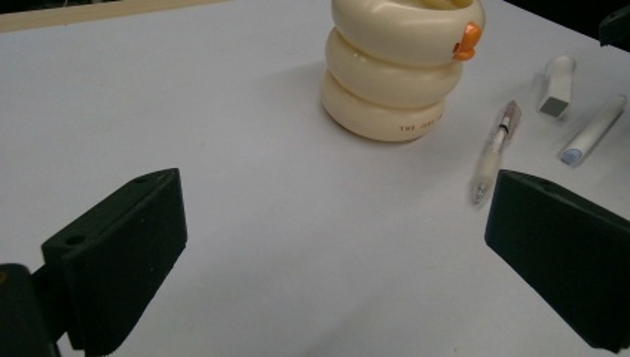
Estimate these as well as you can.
**In the actual world, point <64, 110> is how far from the holder near <401, 67>? Round it.**
About 25cm.

**Work out how far point <138, 223> is from the camera's viewpoint. Round it.**
About 7cm.

**How far into the scene is the holder near <401, 67>, counting from the camera? Round it.**
About 21cm.

**How far is point <64, 110> from where the picture was taken? Round it.**
About 24cm.

**What depth does the camera see point <159, 267> at? Round it.**
About 8cm.

**Quick one: depth of point <286, 153>? Round it.**
About 23cm.

**Let me know the depth of point <413, 191>. Round it.**
About 22cm.

**Of point <329, 18> and point <199, 255>, which lies nearer to the camera?**
Point <199, 255>.

